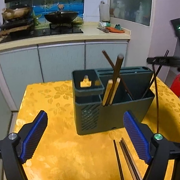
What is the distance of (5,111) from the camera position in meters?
0.989

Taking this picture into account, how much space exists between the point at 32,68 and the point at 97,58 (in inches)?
21.61

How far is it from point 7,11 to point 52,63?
1.893 ft

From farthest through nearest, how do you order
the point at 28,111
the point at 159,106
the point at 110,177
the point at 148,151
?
the point at 159,106 → the point at 28,111 → the point at 110,177 → the point at 148,151

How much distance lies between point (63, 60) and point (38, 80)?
283 mm

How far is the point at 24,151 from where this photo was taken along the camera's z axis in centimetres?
6.4

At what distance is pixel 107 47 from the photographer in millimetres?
952

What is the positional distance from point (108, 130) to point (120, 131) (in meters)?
0.036

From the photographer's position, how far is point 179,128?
326 millimetres

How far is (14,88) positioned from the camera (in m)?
0.961

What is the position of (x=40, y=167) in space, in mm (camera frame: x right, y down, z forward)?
(-120, 194, 237)

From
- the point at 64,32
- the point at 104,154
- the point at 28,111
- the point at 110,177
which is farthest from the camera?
the point at 64,32

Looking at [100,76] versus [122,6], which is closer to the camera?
[100,76]

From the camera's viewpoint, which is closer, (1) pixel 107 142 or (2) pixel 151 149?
(2) pixel 151 149

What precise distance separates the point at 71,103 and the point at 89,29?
0.893 metres

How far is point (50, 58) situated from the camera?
2.911 ft

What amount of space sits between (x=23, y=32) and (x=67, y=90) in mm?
860

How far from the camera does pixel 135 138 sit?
9.0cm

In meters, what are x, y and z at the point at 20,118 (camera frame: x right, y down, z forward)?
(-0.229, 0.100, 0.350)

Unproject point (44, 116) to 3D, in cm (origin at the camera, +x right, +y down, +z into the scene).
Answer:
(-4.3, 2.6, 10.8)

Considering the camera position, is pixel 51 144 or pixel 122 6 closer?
pixel 51 144

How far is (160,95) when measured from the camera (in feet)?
1.551

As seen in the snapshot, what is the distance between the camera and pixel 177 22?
15.8cm
